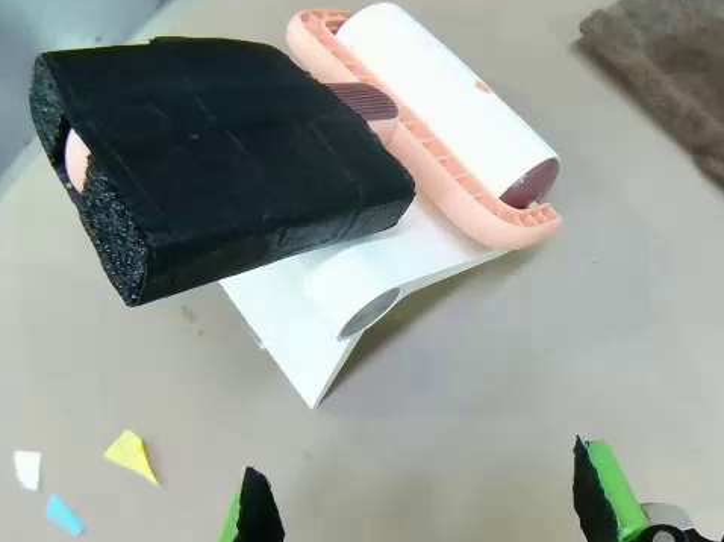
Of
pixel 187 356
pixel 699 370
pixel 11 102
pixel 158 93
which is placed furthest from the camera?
pixel 11 102

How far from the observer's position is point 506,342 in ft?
0.746

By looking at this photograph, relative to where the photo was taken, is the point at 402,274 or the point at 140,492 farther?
the point at 140,492

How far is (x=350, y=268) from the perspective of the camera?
0.152m

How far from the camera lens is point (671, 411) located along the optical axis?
0.205 m

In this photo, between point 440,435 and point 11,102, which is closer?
point 440,435

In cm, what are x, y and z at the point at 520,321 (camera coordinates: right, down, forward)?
(6.8, 2.1, 22.8)

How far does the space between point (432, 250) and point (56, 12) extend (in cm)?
131.9

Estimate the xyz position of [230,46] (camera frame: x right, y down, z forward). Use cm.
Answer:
(-4.1, -6.9, 15.6)

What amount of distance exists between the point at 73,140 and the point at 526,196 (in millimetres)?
153

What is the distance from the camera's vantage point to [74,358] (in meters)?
0.276

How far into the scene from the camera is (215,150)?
0.122m

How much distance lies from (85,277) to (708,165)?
32.7 cm

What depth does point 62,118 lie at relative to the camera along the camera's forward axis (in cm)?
11.1

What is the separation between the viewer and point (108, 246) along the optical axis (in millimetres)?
108

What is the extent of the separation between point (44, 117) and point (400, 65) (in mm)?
127

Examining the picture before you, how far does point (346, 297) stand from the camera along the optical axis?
151mm

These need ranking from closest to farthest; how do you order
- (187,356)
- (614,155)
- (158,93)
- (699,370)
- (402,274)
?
(158,93) < (402,274) < (699,370) < (614,155) < (187,356)

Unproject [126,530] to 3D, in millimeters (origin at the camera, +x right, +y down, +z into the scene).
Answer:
(-129, 133, 250)

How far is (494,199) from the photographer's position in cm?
17.8

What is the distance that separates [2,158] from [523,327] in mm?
1445

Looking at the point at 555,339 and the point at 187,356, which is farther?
the point at 187,356

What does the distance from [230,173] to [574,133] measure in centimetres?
18.0
